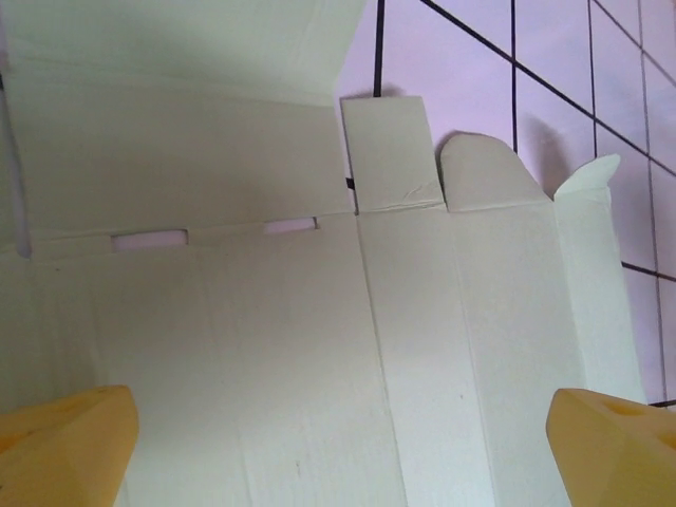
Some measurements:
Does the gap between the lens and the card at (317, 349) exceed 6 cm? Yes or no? Yes
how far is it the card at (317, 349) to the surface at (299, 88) That's roughly 9.2 cm.
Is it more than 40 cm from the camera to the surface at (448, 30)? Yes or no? No
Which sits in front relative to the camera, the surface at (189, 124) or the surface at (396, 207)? The surface at (189, 124) is closer to the camera.
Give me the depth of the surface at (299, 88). It's about 14.9 cm away.
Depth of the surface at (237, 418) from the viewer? Maybe 12.4 cm.
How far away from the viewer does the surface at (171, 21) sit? Roughly 12.5 cm from the viewpoint.
